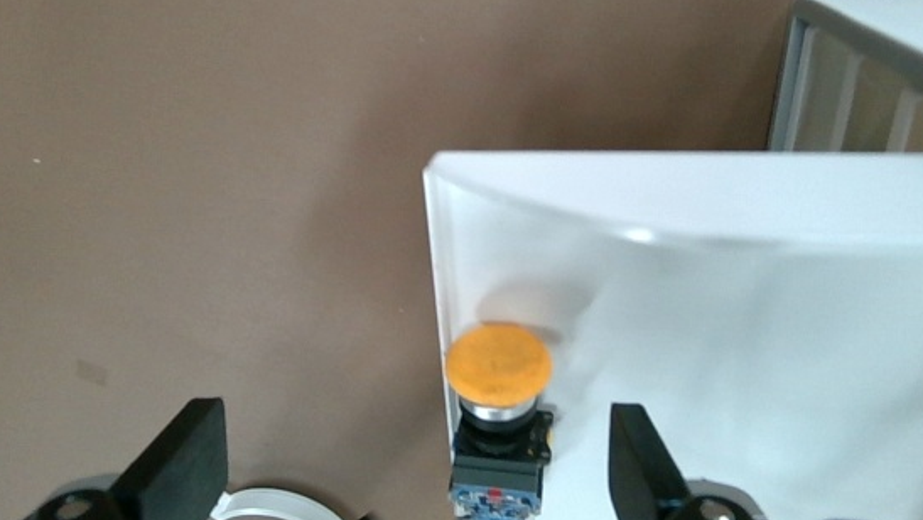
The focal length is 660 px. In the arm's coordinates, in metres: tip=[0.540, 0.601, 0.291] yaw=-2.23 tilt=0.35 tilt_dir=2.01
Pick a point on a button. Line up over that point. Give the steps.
Button: at (498, 412)
Going straight down, the gripper lands at: (470, 255)
Gap right in the picture: about 0.012 m
Gap up in the picture: about -0.055 m
Picture right, in the arm's axes = (cos(yaw), sin(yaw)) = (cos(-2.23), sin(-2.23)) = (-0.612, -0.790)
Picture up, in the arm's axes = (-sin(yaw), cos(yaw)) = (0.790, -0.612)
Move = gap right * picture right + gap up * picture up = 0.012 * (-0.612, -0.790) + (-0.055) * (0.790, -0.612) = (-0.051, 0.024) m
New position = tip + move = (0.540, 0.601) + (-0.051, 0.024) = (0.489, 0.625) m
Distance to move = sqrt((-0.051)^2 + 0.024^2) = 0.056 m
Lined up before the move (within 0.02 m)? 0.056 >= 0.02, so no
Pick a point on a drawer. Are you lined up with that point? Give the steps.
Drawer: at (765, 297)
Going straight down, the gripper lands at: (470, 255)
Gap right in the picture: about 0.101 m
Gap up in the picture: about -0.006 m
Picture right, in the arm's axes = (cos(yaw), sin(yaw)) = (cos(-2.23), sin(-2.23)) = (-0.612, -0.790)
Picture up, in the arm's axes = (-sin(yaw), cos(yaw)) = (0.790, -0.612)
Move = gap right * picture right + gap up * picture up = 0.101 * (-0.612, -0.790) + (-0.006) * (0.790, -0.612) = (-0.067, -0.076) m
New position = tip + move = (0.540, 0.601) + (-0.067, -0.076) = (0.473, 0.525) m
Distance to move = sqrt((-0.067)^2 + (-0.076)^2) = 0.101 m
Lined up (within 0.02 m)? 0.101 >= 0.02, so no
